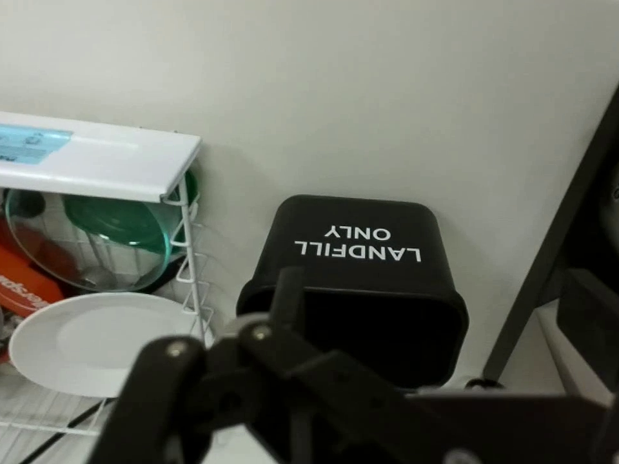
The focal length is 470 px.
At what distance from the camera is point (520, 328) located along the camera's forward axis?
586mm

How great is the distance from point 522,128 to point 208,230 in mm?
352

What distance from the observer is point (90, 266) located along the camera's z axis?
1.963ft

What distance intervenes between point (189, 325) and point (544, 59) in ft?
1.63

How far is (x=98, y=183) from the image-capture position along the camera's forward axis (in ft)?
1.23

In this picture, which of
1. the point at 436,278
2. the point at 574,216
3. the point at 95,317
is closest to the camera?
the point at 436,278

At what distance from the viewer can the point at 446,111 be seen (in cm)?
43.6

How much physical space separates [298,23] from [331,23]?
2.8 centimetres

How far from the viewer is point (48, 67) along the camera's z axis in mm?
461

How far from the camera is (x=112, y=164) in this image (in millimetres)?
395

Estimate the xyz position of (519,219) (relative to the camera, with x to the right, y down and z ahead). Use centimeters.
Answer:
(22.5, -1.4, 49.4)

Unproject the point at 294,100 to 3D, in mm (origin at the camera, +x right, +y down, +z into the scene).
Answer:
(-14, -124, 449)

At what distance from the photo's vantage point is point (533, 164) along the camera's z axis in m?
0.46

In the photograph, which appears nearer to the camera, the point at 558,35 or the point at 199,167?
the point at 558,35

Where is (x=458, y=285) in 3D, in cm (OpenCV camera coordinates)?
(18.0, 6.5, 56.0)

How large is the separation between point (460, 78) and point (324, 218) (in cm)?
17.8

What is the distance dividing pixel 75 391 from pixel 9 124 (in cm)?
38.8

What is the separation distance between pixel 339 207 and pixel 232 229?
14.1 centimetres

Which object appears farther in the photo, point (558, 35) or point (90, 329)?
point (90, 329)

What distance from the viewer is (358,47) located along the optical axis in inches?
16.22

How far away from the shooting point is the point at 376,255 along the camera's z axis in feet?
1.33

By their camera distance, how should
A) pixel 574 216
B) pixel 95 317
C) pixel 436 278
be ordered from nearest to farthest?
pixel 436 278, pixel 574 216, pixel 95 317
